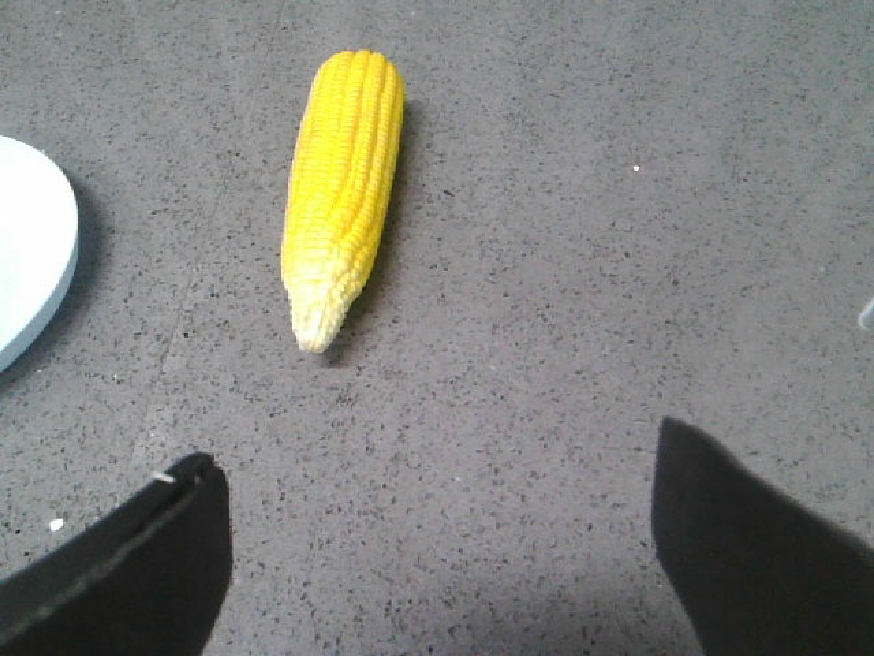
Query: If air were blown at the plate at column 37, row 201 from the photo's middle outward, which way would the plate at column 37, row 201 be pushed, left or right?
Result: left
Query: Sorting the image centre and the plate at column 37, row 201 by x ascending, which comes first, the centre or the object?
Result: the object
